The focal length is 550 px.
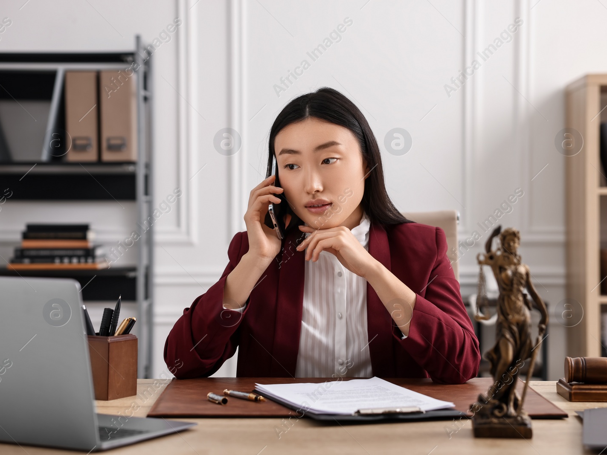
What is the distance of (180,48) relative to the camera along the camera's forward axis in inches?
115

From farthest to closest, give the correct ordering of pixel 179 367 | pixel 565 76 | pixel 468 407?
pixel 565 76
pixel 179 367
pixel 468 407

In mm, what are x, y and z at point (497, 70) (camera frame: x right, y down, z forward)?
(1035, -840, 2890)

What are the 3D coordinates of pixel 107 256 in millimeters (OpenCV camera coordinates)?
(-1044, 154, 2923)

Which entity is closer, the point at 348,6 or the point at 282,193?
the point at 282,193

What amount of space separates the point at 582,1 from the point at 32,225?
3.04 m

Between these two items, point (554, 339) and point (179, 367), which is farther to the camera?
point (554, 339)

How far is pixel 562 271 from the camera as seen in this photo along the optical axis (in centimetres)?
287

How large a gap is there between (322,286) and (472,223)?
171 centimetres

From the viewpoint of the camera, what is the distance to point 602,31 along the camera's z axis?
9.37 feet

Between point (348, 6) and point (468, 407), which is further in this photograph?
point (348, 6)

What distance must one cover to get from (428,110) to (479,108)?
28cm

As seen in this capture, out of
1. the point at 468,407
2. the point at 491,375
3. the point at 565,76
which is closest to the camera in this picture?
the point at 491,375

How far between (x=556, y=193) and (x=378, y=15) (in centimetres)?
134

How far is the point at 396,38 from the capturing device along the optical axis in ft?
9.44

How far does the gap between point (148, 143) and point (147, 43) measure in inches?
20.9

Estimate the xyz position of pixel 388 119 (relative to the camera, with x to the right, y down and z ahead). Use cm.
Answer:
(45, -57, 288)

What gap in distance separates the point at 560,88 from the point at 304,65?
137 centimetres

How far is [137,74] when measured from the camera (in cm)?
272

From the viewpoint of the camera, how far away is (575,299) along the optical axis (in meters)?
2.76

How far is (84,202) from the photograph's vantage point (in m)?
2.94

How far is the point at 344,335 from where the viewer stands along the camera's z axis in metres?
1.38

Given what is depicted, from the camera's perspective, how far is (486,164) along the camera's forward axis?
2.90 m
